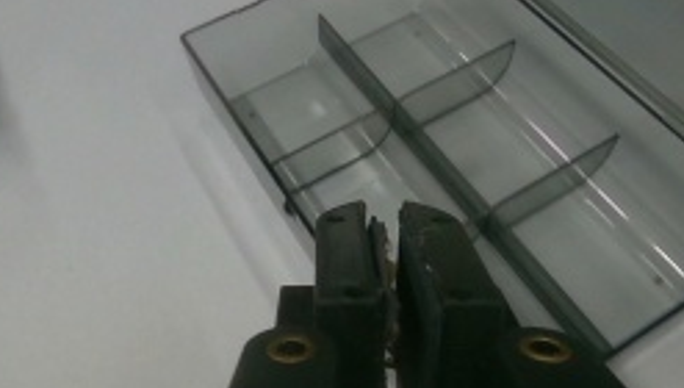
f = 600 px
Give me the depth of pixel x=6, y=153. about 10.4 in
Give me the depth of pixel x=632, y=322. about 8.3 in
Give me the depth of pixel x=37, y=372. about 8.2 in
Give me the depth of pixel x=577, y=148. about 9.9 in
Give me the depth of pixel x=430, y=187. about 9.6 in
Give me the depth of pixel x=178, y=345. about 8.4 in
